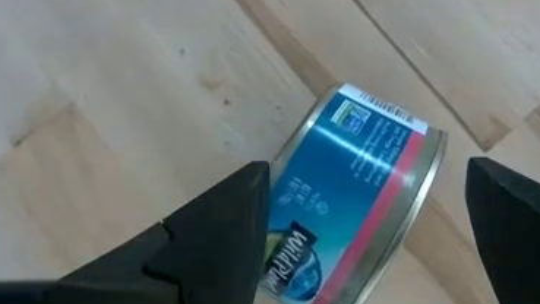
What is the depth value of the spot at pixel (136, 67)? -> 231 millimetres.
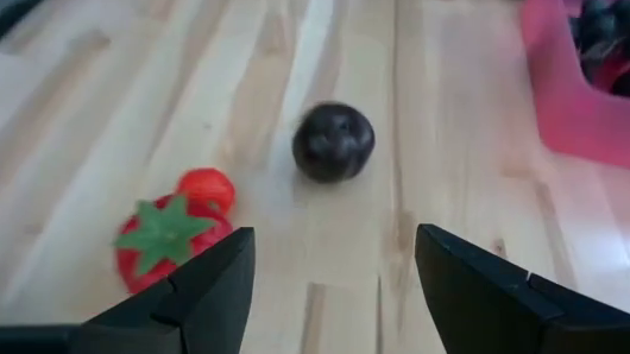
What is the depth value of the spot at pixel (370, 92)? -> 358 millimetres.
